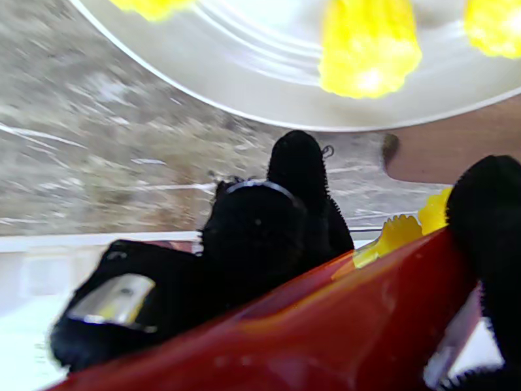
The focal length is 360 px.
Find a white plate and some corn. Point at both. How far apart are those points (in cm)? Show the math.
White plate: at (234, 50), depth ≈ 18.3 cm
Corn: at (370, 58), depth ≈ 15.8 cm
Offset across the image ≈ 6.7 cm
Depth offset = 18.3 - 15.8 = 2.5 cm
Distance = sqrt(offset across the image^2 + depth offset^2) = sqrt(6.7^2 + 2.5^2) = 7.2 cm
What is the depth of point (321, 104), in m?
0.212
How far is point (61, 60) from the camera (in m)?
0.201
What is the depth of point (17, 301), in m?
0.554
